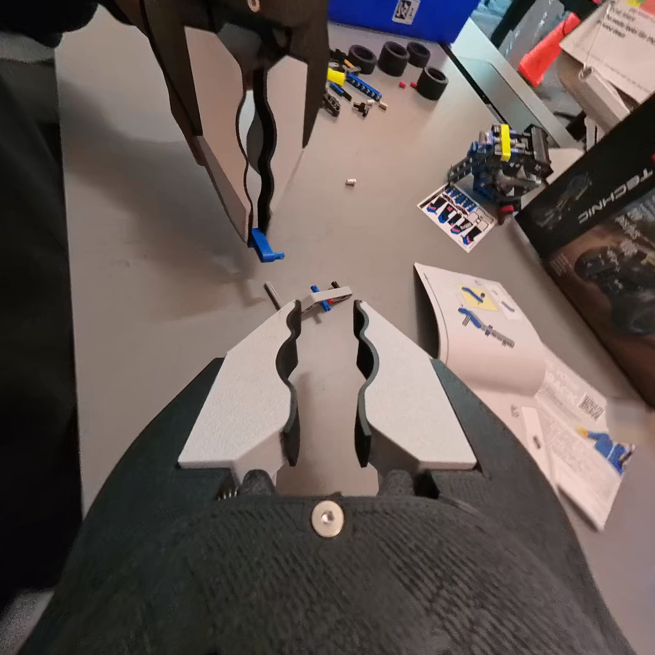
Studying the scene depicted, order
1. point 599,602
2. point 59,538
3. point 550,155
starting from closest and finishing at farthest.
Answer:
point 599,602 → point 59,538 → point 550,155

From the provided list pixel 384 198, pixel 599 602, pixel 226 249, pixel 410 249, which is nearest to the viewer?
pixel 599 602

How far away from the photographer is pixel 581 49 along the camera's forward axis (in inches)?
13.09

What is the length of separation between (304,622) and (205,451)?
0.126 ft

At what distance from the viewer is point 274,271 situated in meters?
0.231

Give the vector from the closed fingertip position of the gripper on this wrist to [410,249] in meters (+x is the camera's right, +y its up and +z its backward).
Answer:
(0.085, 0.066, -0.131)

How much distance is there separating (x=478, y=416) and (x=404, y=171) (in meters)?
0.342

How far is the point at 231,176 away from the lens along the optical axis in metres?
0.160

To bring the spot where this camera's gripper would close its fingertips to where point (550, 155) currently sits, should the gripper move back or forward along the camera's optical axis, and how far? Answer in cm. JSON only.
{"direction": "forward", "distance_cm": 29.5}

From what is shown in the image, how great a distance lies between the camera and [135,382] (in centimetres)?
17.3

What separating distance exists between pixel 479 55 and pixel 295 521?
82.2 cm

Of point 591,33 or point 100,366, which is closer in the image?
point 100,366

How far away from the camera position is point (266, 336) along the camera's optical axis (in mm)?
103

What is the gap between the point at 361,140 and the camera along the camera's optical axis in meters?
0.335

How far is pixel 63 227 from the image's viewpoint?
0.203 meters

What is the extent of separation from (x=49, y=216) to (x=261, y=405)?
0.769 ft

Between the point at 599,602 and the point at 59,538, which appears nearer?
the point at 599,602

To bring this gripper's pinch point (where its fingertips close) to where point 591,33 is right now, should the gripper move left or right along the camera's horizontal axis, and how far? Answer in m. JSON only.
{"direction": "right", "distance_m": 0.315}

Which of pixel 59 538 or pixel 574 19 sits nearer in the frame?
pixel 59 538

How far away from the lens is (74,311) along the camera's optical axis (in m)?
0.179

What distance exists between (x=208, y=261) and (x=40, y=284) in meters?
0.101

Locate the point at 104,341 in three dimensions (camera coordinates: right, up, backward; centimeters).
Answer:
(-14.4, -0.9, -17.7)

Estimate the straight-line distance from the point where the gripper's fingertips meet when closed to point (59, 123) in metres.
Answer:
0.299

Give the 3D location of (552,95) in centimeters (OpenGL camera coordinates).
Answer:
(212.1, 219.5, -259.5)

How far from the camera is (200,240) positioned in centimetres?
22.5

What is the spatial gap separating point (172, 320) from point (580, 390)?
0.358m

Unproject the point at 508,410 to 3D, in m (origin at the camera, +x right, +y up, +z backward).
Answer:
(0.151, -0.069, -0.228)
